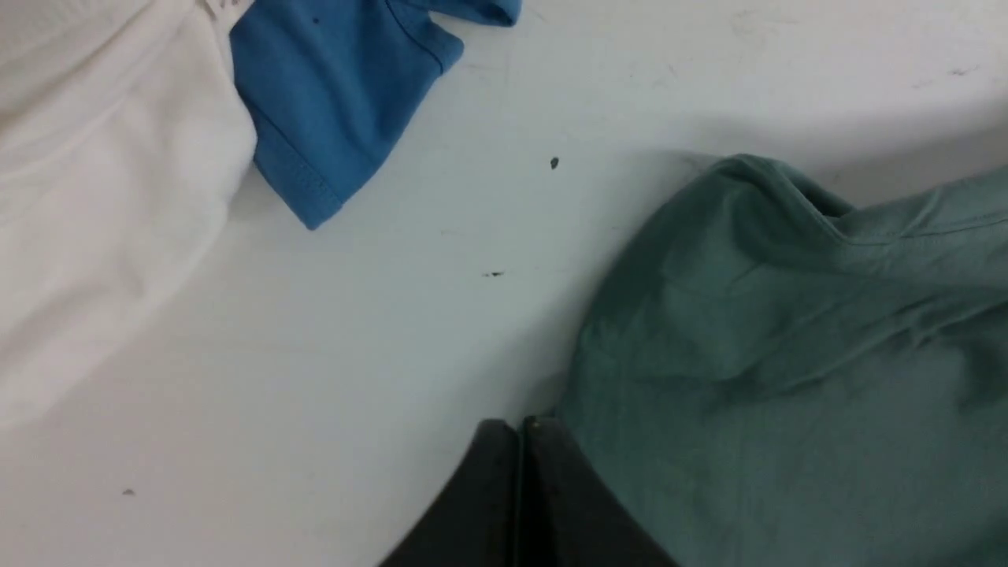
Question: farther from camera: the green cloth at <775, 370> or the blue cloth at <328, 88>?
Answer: the green cloth

